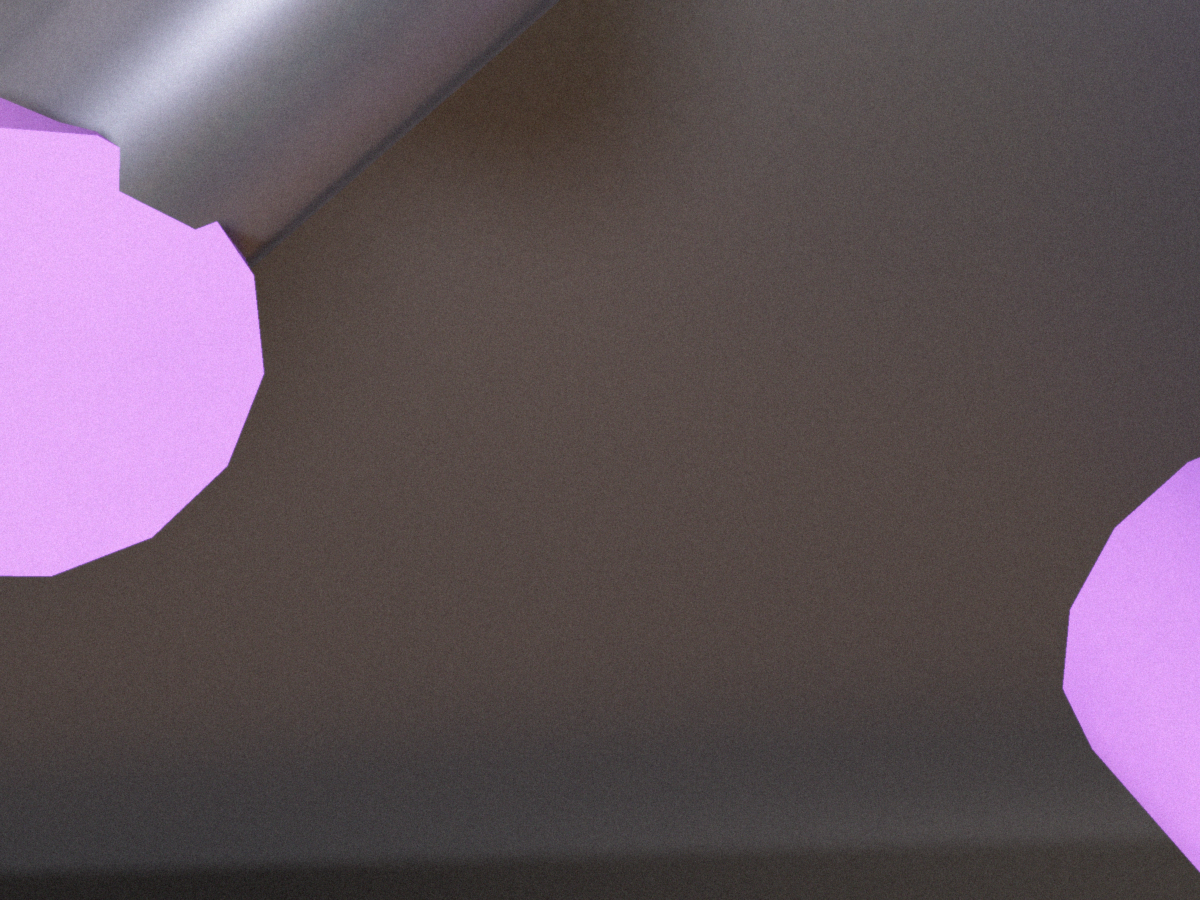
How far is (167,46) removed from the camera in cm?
29.4

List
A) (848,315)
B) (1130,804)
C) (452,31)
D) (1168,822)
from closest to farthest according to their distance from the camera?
(452,31) < (1168,822) < (848,315) < (1130,804)

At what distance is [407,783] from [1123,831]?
0.188m

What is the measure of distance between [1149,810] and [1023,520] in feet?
0.559

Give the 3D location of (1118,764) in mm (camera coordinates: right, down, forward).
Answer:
(82, 50, 362)

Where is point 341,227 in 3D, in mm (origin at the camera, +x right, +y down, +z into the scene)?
(-58, -50, 517)

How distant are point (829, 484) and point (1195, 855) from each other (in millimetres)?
197

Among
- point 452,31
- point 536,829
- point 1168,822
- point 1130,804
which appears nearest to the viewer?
point 452,31

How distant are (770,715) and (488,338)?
125mm

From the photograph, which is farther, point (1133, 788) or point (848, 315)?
point (848, 315)

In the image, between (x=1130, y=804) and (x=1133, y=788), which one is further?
(x=1130, y=804)

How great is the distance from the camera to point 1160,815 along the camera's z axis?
0.353 meters

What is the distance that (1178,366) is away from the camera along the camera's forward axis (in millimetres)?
493

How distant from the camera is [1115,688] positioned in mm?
352

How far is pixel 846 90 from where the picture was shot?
1.546 feet

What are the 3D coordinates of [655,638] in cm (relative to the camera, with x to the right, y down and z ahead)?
(1.4, 4.7, 57.0)

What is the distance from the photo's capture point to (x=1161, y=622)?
34.3 cm

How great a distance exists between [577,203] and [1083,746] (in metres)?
0.187

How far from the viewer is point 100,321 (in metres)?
0.311

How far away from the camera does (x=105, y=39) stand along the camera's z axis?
29.7 cm

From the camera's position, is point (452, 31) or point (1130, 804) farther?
point (1130, 804)

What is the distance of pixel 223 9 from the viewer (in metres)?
0.290
